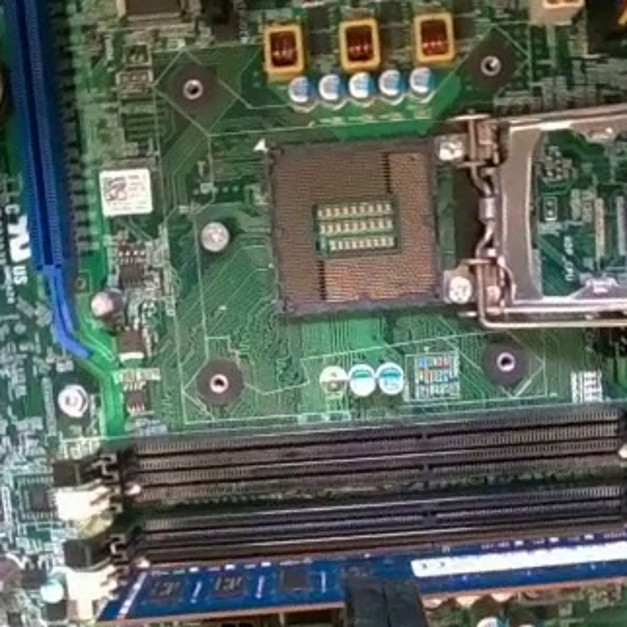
Question: Which sideways nudge to the ram is the risky one with the CPU socket nearby, left or right from the camera's view?
Answer: left

Question: Compared with the spot now at the image centre, does the ram slip out of the picture earlier or later when the camera turns left?
Answer: earlier

